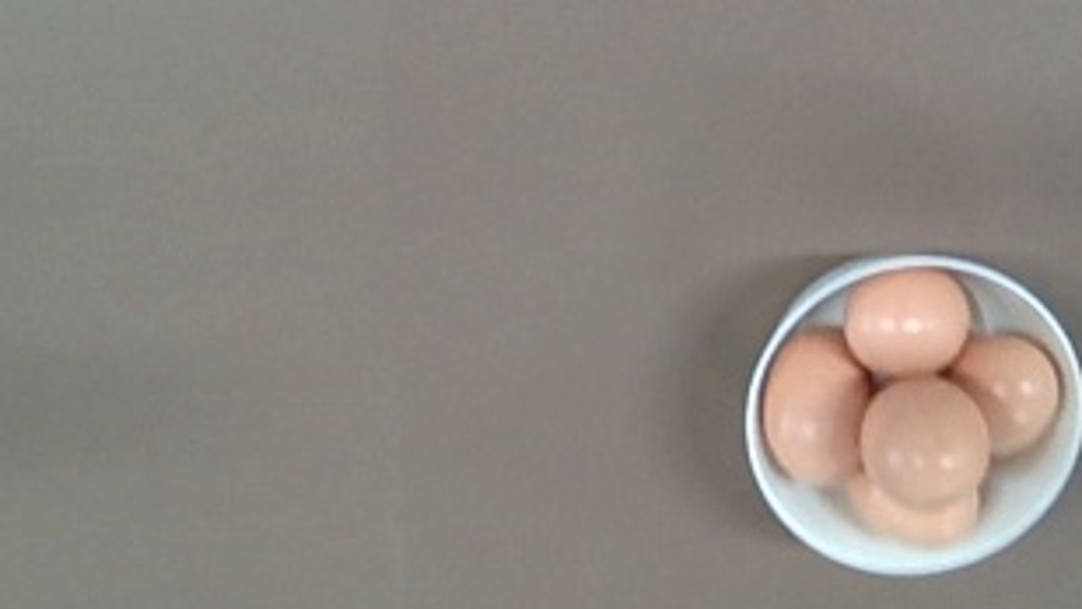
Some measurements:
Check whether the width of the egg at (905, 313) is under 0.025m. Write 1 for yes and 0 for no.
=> 0
